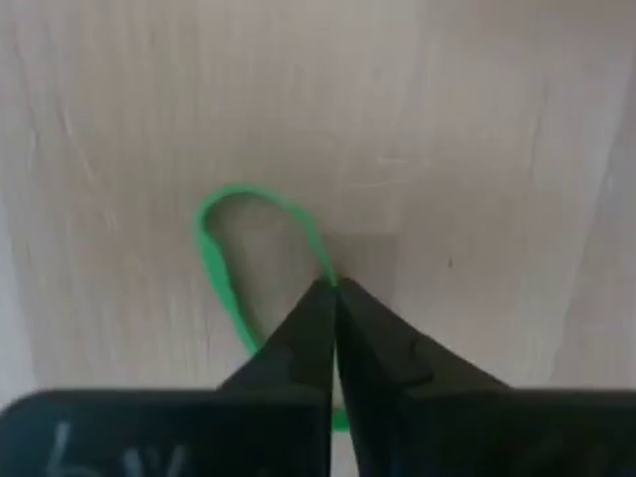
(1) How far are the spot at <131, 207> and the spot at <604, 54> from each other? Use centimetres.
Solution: about 10.0 cm
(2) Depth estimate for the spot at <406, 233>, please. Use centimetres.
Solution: about 9.7 cm
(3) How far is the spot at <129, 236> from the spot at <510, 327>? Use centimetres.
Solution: about 9.2 cm
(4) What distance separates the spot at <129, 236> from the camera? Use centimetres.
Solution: about 9.3 cm
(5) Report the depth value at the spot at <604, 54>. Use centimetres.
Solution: about 8.7 cm
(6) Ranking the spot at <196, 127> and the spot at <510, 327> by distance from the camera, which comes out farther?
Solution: the spot at <510, 327>
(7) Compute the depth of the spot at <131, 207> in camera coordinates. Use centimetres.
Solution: about 9.1 cm
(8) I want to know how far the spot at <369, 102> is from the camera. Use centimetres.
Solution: about 8.7 cm
